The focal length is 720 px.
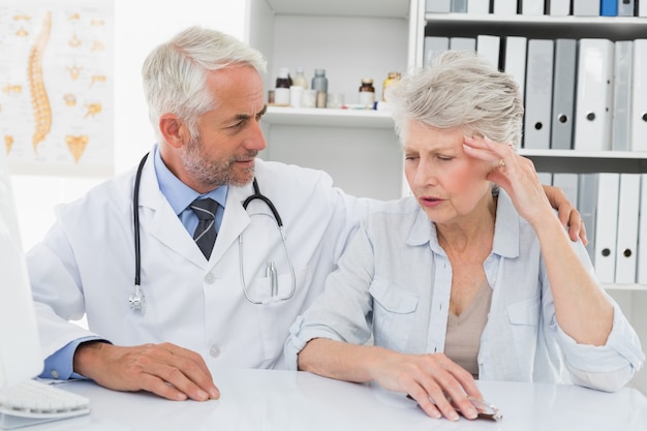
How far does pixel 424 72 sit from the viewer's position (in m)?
1.38

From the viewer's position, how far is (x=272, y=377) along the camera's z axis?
3.72 feet

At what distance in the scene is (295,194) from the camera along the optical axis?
1745 mm

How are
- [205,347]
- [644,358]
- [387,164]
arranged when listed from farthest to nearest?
1. [387,164]
2. [205,347]
3. [644,358]

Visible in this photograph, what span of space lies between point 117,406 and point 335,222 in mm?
868

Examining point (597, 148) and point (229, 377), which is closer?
point (229, 377)

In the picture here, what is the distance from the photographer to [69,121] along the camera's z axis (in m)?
2.68

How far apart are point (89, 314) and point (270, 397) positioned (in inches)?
27.7

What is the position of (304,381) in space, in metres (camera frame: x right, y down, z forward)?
(-0.03, 0.26, 1.13)

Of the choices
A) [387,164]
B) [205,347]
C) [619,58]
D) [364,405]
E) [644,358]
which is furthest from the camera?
[387,164]

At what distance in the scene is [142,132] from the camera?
2.66 metres

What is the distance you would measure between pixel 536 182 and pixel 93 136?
1.85 m

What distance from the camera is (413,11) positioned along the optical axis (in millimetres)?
2082

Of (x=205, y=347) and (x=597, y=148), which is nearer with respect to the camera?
(x=205, y=347)

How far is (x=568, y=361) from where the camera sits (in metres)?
1.22

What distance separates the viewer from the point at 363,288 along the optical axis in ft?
4.64

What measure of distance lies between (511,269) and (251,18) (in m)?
1.15

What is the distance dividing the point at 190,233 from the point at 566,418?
3.06 feet

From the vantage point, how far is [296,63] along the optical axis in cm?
244

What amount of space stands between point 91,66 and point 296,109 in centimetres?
95

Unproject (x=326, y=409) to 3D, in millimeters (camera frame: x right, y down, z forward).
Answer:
(4, 265, 979)

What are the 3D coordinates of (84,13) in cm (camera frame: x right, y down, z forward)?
(-88, -74, 264)

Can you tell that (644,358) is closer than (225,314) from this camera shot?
Yes
